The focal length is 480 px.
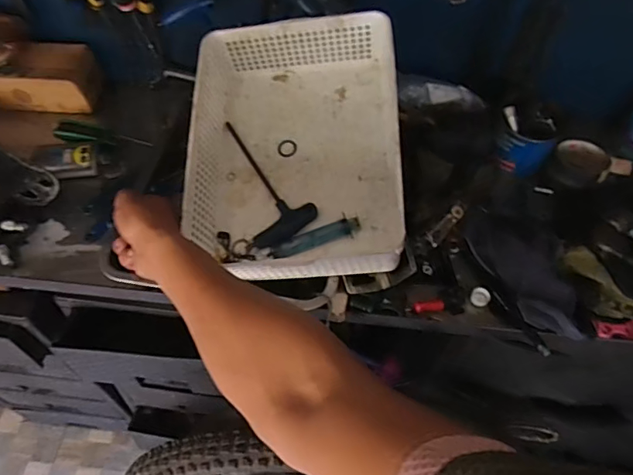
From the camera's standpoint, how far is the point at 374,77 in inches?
26.47

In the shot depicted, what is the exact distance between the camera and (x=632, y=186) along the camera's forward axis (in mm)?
806

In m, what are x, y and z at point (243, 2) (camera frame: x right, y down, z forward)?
(-0.113, -0.362, 0.747)

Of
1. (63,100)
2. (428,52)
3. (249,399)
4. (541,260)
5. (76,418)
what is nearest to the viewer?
(249,399)

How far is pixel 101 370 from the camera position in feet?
3.31

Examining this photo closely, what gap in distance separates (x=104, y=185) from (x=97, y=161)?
0.128ft

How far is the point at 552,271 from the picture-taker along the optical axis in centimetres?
62.3

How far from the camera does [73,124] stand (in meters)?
0.81

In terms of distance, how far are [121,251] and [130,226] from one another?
0.161 ft

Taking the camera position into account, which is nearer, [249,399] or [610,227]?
[249,399]

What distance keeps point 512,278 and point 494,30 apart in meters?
0.38

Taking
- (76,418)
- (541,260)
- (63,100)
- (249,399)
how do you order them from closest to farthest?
(249,399) → (541,260) → (63,100) → (76,418)

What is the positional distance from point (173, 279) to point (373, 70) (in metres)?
0.41

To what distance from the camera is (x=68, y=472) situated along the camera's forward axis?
130.4 cm

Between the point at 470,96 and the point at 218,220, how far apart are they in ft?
1.53

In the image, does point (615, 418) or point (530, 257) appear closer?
point (530, 257)

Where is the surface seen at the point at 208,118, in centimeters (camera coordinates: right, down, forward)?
(-15.0, -16.5, 67.2)

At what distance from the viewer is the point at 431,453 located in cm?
22.9

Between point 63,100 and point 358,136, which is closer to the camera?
point 358,136

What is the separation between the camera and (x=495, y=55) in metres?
0.76

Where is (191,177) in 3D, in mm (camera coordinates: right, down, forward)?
(-147, -71, 572)

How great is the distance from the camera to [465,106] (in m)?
0.79

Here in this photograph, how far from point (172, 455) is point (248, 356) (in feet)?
1.71
